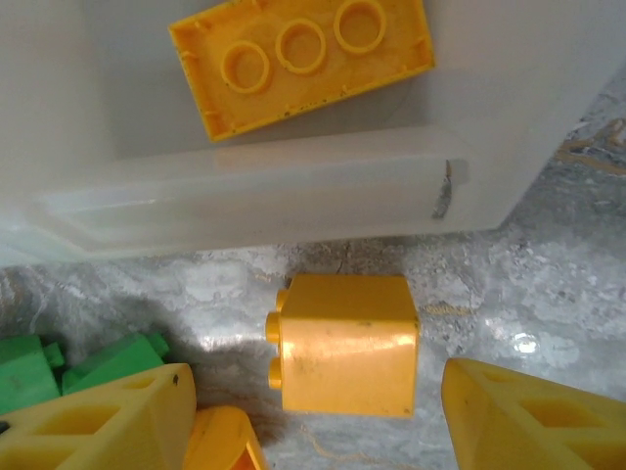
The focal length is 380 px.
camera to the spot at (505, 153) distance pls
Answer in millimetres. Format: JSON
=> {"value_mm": 68}
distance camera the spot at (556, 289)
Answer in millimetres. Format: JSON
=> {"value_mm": 127}
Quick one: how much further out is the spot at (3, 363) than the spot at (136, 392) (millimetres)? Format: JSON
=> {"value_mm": 61}
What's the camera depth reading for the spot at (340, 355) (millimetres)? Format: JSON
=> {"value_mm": 106}
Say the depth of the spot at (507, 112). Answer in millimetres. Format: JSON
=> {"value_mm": 61}
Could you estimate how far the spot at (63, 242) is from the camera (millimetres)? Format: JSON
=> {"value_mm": 95}
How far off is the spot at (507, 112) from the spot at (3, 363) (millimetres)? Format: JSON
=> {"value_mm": 174}
